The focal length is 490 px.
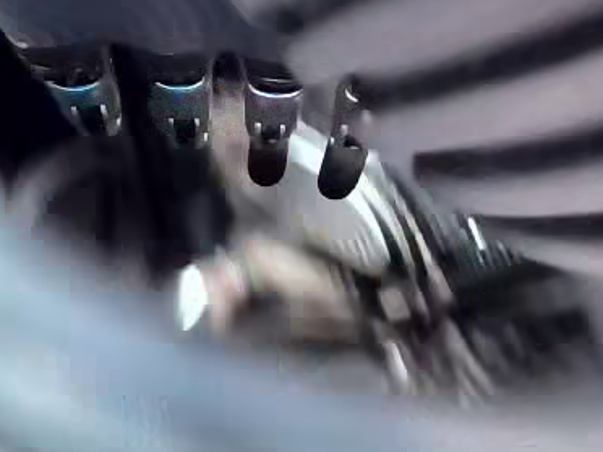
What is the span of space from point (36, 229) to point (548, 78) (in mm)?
124

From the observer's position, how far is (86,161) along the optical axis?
0.464 feet

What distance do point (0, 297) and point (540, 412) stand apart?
0.507ft

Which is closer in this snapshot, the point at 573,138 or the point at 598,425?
the point at 573,138

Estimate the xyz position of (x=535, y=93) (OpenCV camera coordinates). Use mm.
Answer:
(29, -16, 62)

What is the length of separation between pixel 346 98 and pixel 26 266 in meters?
0.08

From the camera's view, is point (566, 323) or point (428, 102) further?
point (566, 323)

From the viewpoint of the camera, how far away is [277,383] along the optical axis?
4.83 inches

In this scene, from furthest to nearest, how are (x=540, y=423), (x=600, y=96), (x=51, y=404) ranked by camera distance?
(x=540, y=423) → (x=51, y=404) → (x=600, y=96)

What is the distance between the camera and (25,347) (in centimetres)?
10.6

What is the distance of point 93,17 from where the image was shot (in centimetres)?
8.3

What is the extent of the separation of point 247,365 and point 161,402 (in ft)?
0.07

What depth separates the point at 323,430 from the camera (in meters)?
0.12

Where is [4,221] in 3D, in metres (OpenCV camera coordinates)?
(-0.072, -0.001, 0.117)

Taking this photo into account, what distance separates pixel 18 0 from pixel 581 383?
18.1cm

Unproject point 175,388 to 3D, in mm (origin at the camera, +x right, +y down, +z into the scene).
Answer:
(-29, 38, 113)

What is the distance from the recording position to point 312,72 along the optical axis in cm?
8.4

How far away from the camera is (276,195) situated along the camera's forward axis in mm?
168

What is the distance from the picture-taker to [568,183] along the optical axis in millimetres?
69

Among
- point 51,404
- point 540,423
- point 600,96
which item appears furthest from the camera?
point 540,423

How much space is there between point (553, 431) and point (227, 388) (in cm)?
10.2

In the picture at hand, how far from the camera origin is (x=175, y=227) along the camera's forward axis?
14.9 cm

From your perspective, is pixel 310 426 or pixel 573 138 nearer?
pixel 573 138
